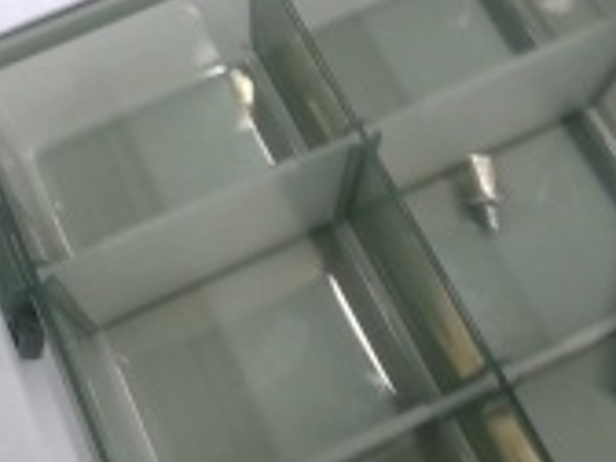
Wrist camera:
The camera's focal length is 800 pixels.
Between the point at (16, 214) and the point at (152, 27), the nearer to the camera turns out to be the point at (16, 214).
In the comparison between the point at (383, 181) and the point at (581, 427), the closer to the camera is the point at (383, 181).
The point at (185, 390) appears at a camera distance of 6.7 in.
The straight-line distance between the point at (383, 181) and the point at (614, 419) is 2.9 in.
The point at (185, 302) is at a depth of 7.0 in.
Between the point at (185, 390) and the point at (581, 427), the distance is 3.3 in.
